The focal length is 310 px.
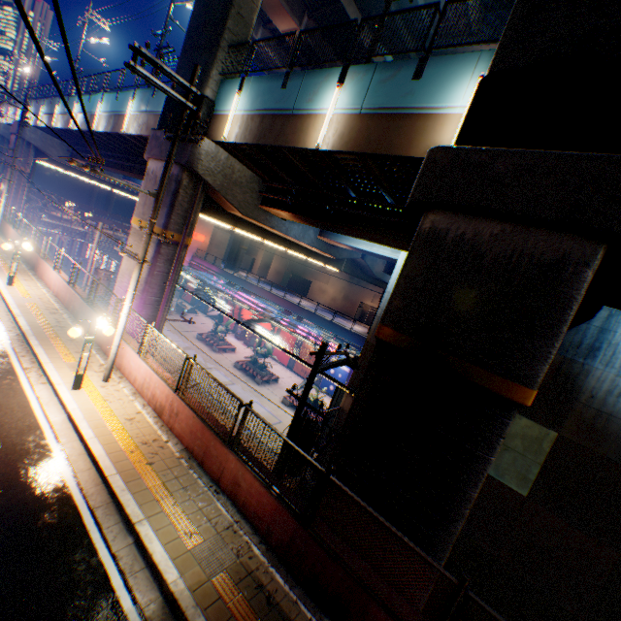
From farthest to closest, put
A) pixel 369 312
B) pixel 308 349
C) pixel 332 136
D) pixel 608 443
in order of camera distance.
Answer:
1. pixel 369 312
2. pixel 308 349
3. pixel 608 443
4. pixel 332 136

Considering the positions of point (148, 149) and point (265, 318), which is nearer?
point (148, 149)

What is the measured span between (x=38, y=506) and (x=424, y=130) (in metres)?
11.7

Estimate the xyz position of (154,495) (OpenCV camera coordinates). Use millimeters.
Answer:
(-3380, 4011, 6738)

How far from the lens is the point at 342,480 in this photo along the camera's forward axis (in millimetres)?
7508

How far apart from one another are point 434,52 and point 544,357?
2643cm

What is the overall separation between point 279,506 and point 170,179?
43.1ft

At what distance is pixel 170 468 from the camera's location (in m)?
7.62

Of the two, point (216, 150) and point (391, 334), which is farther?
point (216, 150)

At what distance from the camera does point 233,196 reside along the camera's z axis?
48.4ft

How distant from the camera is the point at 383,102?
8633mm

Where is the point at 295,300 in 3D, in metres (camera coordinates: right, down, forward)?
(-2.35, -1.59, 48.47)

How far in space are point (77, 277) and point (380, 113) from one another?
14.8 metres

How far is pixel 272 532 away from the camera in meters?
6.52

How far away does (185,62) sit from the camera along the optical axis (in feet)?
45.2

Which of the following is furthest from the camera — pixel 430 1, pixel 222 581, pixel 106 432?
pixel 430 1

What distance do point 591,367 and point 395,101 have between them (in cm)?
1238

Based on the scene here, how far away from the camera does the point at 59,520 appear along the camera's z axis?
18.9ft

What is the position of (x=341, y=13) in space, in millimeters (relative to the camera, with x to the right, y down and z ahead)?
(2367, -23032, 24047)

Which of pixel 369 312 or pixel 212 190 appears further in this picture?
pixel 369 312

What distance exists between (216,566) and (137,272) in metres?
7.94

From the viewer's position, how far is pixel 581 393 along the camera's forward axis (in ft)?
40.3

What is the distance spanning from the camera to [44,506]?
5.92 meters
